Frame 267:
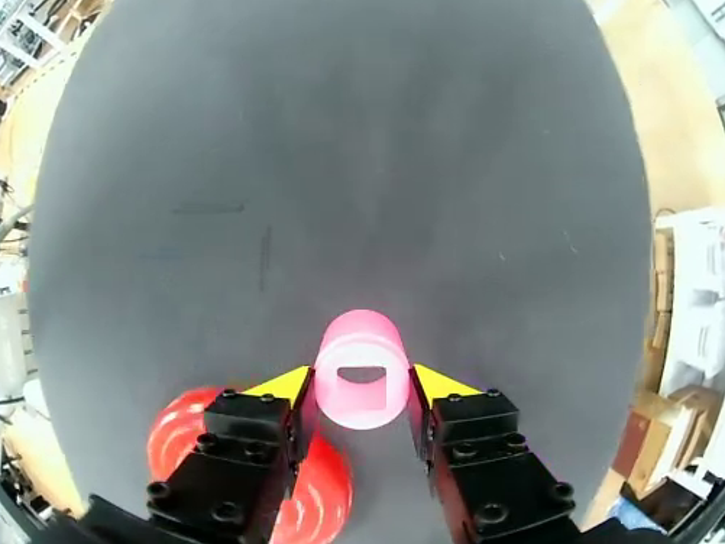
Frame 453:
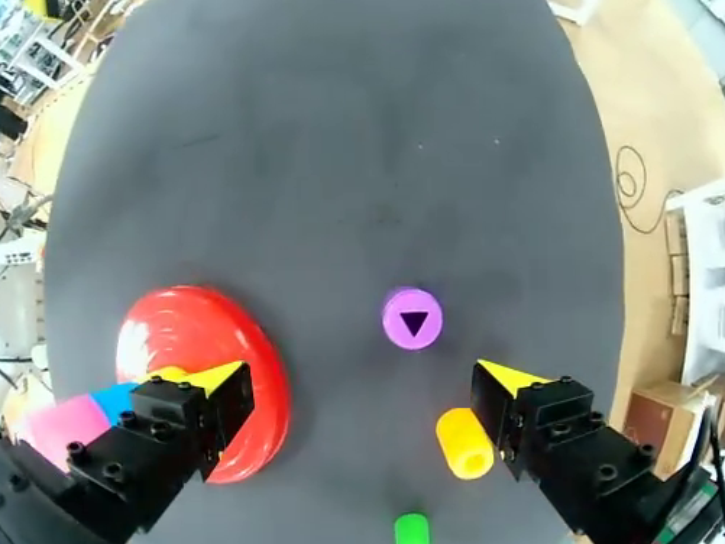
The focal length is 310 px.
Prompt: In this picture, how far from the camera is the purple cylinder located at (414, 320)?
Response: about 162 millimetres

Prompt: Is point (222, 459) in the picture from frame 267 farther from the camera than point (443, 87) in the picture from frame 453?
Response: no

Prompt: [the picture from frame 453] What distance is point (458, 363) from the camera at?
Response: about 204 millimetres

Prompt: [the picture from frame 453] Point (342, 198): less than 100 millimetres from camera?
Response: no

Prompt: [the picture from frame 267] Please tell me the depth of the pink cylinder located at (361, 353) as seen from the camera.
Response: about 110 millimetres

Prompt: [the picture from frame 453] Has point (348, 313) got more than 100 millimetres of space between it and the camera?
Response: yes

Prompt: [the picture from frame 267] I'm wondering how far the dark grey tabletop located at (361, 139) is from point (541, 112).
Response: about 148 millimetres

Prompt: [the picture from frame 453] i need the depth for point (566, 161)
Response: about 202 millimetres

